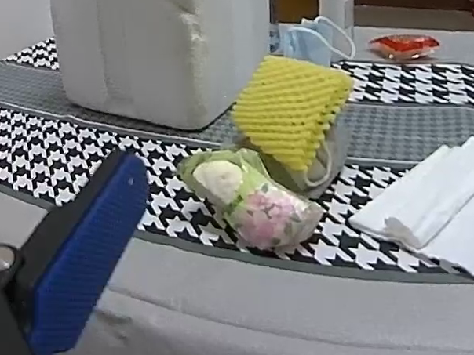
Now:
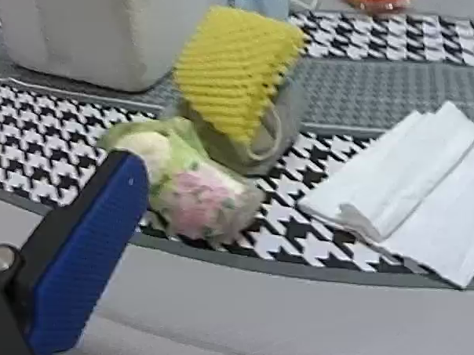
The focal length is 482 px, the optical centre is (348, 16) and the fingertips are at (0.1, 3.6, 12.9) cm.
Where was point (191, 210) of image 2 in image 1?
[263, 224]
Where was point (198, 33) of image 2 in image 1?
[254, 79]
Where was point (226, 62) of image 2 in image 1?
[284, 103]
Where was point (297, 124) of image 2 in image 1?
[342, 157]
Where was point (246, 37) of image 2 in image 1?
[302, 82]
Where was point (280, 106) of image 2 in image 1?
[330, 141]
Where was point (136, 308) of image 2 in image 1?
[217, 305]
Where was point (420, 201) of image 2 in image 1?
[452, 216]
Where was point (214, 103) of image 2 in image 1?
[274, 138]
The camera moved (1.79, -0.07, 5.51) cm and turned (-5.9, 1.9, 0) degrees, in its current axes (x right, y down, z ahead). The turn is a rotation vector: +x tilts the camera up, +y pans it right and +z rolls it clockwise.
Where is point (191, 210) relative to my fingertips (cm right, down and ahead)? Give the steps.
Match in image 1: (263, 224)
Lens distortion: too large to triangulate
Depth by eye ≈ 21.2 cm
Right of the camera ≈ -7.6 cm
Down from the camera ≈ 9.4 cm
Offset = (right, down, depth) − fingertips = (-7.6, 9.4, 21.2) − (0.1, 3.6, 12.9) = (-7.7, 5.8, 8.3) cm
Between the fingers? no
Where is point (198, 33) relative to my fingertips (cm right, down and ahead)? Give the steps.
Match in image 1: (254, 79)
Lens distortion: too large to triangulate
Depth by eye ≈ 32.9 cm
Right of the camera ≈ -10.6 cm
Down from the camera ≈ 1.2 cm
Offset = (right, down, depth) − fingertips = (-10.6, 1.2, 32.9) − (0.1, 3.6, 12.9) = (-10.7, -2.4, 20.0) cm
Between the fingers? no
